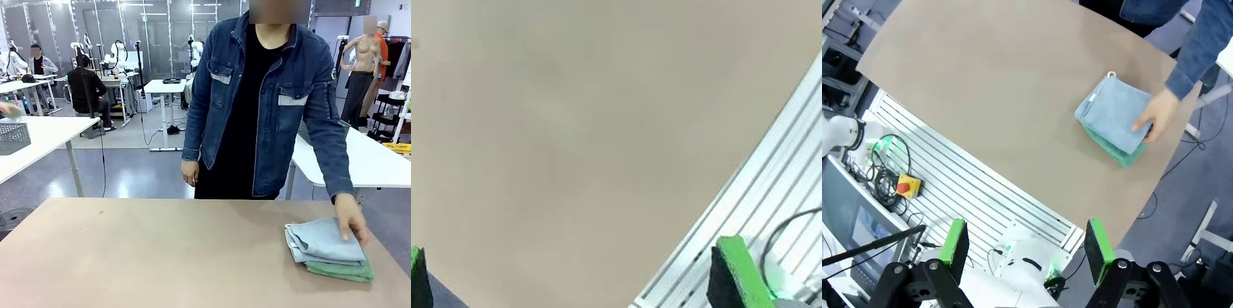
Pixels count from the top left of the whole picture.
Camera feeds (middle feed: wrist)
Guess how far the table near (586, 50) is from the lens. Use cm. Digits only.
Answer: 70.5
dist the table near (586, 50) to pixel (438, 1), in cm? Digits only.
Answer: 24.9
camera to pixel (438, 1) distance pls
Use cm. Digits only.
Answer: 72.5
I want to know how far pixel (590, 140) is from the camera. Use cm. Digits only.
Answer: 70.5
